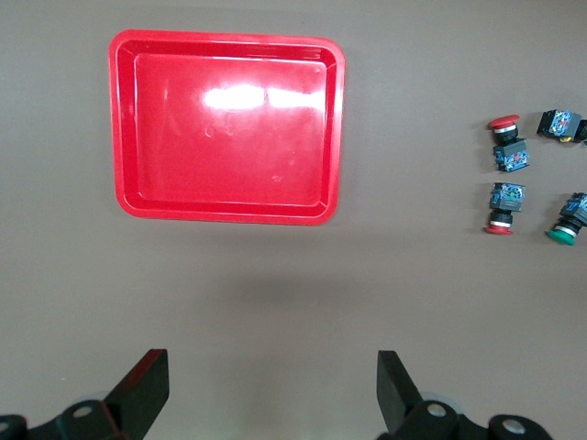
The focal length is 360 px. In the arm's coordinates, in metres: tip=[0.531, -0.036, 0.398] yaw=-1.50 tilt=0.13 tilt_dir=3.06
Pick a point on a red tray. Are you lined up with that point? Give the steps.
Red tray: at (227, 119)
Spot straight below the gripper: (294, 208)
Error right in the image ≈ -0.101 m
Error up in the image ≈ 0.135 m
Image right, in the arm's axes = (cos(yaw), sin(yaw)) = (cos(-1.50), sin(-1.50)) = (0.071, -0.997)
Image up, in the arm's axes = (-sin(yaw), cos(yaw)) = (0.997, 0.071)
Move = error right × image right + error up × image up = -0.101 × (0.071, -0.997) + 0.135 × (0.997, 0.071) = (0.127, 0.110) m
New position = tip + move = (0.531, -0.036) + (0.127, 0.110) = (0.658, 0.074) m
Distance to move = √(0.127² + 0.110²) = 0.168 m
Lined up (within 0.02 m)? 0.168 ≥ 0.02, so no
